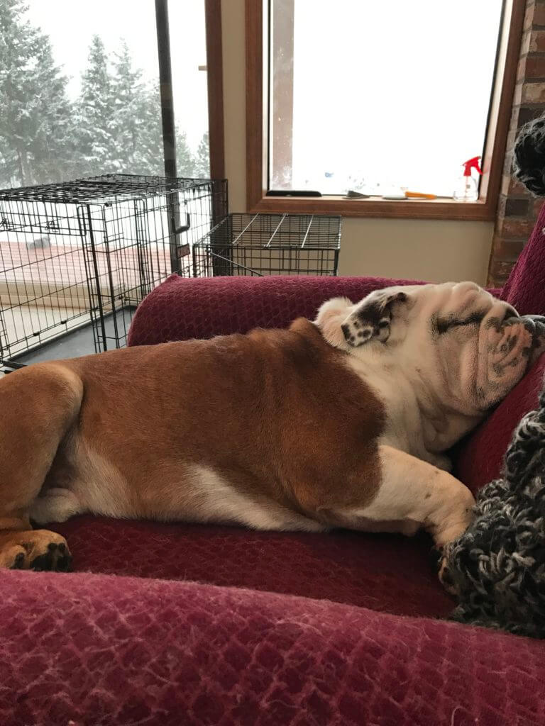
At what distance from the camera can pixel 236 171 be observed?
318cm

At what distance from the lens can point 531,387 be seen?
1.01 metres

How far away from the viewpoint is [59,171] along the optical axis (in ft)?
12.6

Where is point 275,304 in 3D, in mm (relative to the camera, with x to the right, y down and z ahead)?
(9, -168, 1618)

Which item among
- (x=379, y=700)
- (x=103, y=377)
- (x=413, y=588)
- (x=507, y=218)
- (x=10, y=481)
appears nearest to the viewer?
(x=379, y=700)

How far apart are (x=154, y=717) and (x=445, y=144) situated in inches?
132

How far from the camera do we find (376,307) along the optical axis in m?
1.27

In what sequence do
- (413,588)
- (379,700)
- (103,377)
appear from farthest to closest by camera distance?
(103,377) → (413,588) → (379,700)

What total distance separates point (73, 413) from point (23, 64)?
3.41 metres

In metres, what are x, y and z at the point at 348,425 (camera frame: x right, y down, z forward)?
(0.15, 0.13, 1.14)

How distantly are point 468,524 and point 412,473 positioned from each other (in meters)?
0.14

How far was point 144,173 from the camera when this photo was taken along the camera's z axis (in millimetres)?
3695

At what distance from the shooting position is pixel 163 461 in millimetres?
1218

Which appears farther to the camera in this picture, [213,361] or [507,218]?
[507,218]

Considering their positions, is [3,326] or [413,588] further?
[3,326]

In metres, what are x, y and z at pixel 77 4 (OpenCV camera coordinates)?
(-1.20, -2.21, 3.49)

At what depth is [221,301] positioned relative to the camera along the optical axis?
162 cm

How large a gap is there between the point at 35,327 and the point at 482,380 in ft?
9.48

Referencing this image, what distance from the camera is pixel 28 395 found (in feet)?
3.86

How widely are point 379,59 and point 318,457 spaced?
9.06ft

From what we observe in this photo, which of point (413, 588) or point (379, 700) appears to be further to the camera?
point (413, 588)

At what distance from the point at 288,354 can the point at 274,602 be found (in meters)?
0.74

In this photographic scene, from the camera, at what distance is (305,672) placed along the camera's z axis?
0.49 m
